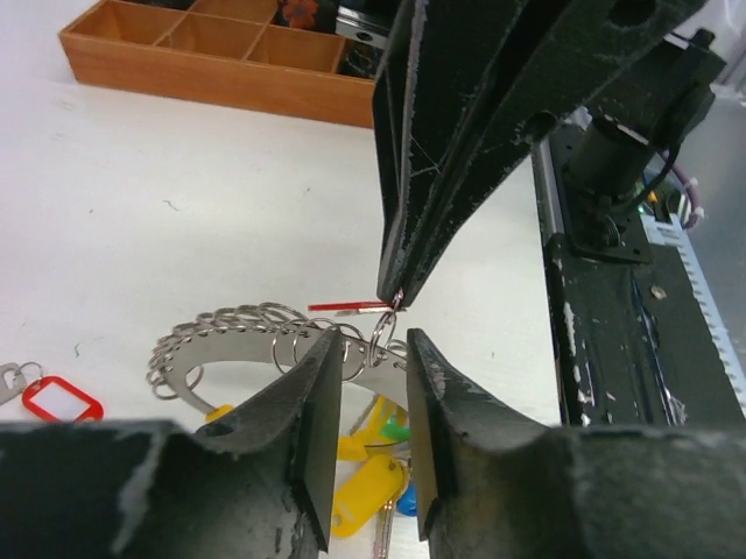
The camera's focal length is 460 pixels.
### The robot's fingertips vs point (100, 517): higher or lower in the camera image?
higher

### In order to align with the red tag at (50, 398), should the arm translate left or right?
left

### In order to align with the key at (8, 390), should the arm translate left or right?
left

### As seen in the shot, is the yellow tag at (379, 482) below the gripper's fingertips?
yes

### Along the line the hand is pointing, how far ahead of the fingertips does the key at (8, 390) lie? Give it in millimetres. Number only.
35

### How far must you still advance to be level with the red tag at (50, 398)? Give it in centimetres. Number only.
3.1

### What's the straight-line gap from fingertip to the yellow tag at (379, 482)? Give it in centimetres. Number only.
12.9

